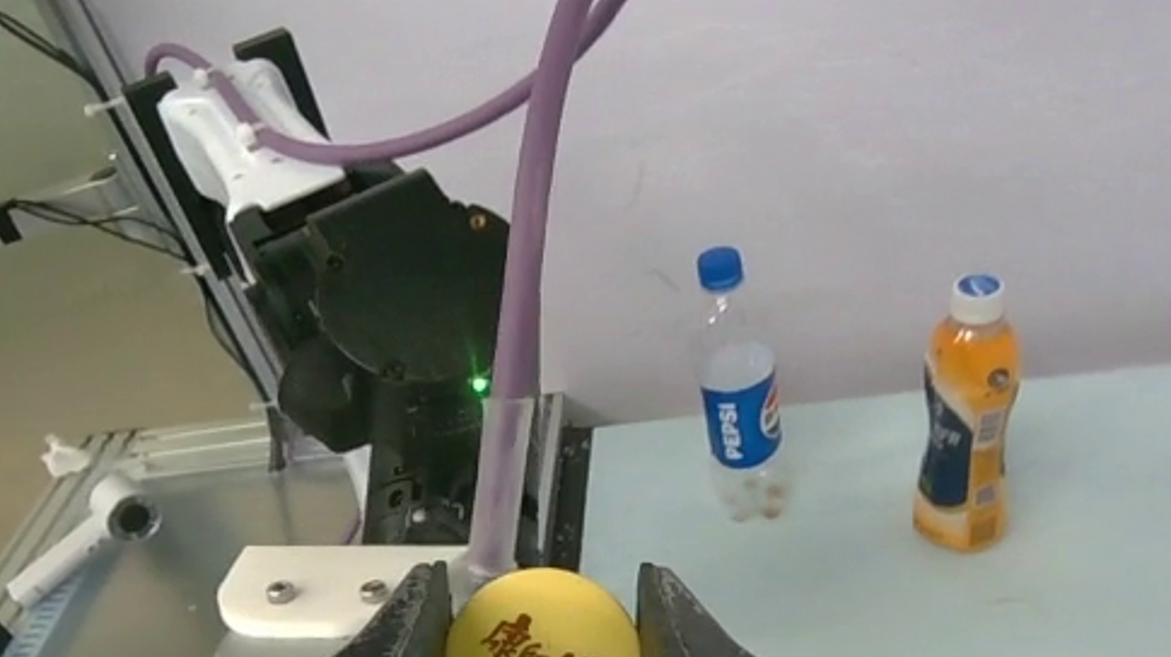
Operator: Do you think the tall yellow-orange bottle seen at x=971, y=356 is too wide for the gripper fingers if they open to 9.1 cm?
Robot: no
Operator: Determine whether the white cap seen at x=976, y=303 must move left or right to become horizontally centred in the image.
Robot: left
